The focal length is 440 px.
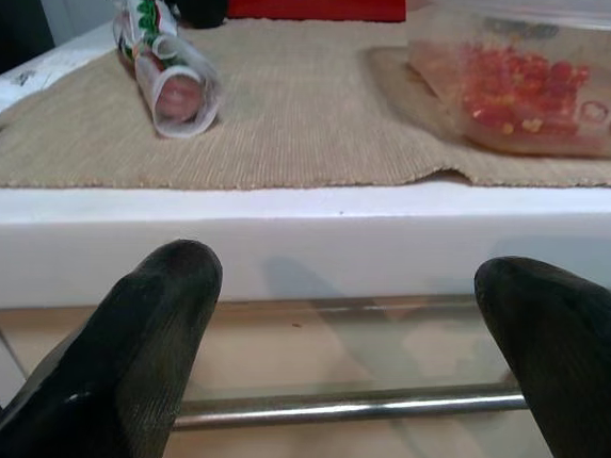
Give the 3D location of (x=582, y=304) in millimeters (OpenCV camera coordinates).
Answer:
(45, 12, 69)

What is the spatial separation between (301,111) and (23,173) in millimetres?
119

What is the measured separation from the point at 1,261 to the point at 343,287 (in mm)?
111

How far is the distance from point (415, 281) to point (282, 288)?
47 mm

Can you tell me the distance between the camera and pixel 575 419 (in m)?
0.067

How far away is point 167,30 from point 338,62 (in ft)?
0.354

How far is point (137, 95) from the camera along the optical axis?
22.4 centimetres

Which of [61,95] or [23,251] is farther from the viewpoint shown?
[61,95]

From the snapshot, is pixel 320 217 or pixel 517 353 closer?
pixel 517 353

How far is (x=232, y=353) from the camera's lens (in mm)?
190

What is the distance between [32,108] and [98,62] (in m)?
0.078

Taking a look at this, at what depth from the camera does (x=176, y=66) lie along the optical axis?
17.5cm

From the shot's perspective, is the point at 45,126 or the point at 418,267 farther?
the point at 45,126

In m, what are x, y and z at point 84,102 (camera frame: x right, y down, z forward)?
(-0.109, -0.062, 0.216)

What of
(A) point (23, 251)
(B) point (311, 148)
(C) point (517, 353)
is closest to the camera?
(C) point (517, 353)

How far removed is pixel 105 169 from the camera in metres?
0.165

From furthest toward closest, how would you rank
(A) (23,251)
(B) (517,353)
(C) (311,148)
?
(C) (311,148) → (A) (23,251) → (B) (517,353)

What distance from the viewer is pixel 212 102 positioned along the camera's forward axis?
0.612 ft

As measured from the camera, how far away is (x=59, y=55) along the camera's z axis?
0.279 meters

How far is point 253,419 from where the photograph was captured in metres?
0.195

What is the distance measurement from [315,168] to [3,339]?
0.456 feet

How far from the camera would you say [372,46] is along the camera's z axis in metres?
0.328

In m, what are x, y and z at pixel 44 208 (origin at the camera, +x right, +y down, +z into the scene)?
(-0.086, -0.007, 0.145)
